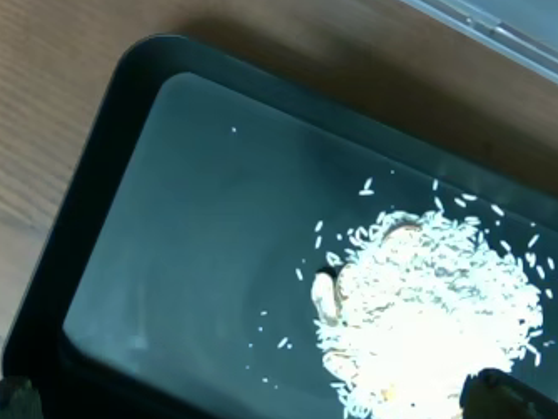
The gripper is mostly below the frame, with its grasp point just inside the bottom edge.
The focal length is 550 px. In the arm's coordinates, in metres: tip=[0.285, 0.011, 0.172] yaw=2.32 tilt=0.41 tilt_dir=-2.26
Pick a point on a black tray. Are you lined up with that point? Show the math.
Black tray: pixel (194, 244)
Spot straight below the gripper: (264, 257)
Gap right in the image ≈ -0.036 m
Gap up in the image ≈ 0.006 m
Image right, in the arm's axes = (cos(yaw), sin(yaw)) = (cos(2.32), sin(2.32)) = (-0.681, 0.732)
Image up, in the arm's axes = (-sin(yaw), cos(yaw)) = (-0.732, -0.681)
Move = gap right · image right + gap up · image up = -0.036 · (-0.681, 0.732) + 0.006 · (-0.732, -0.681) = (0.020, -0.030) m
New position = tip + move = (0.285, 0.011) + (0.020, -0.030) = (0.305, -0.019) m
Length of the move = √(0.020² + (-0.030)²) = 0.036 m
Lined up (within 0.02 m)? 0.036 ≥ 0.02, so no
